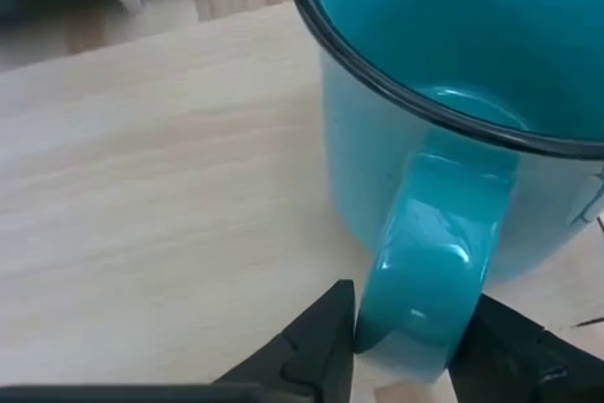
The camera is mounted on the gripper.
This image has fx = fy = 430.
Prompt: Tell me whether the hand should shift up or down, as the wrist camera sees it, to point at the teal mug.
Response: Up.

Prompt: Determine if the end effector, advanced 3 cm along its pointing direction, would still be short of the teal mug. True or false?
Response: True.

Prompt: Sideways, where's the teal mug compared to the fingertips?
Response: Right by 5.4 cm.

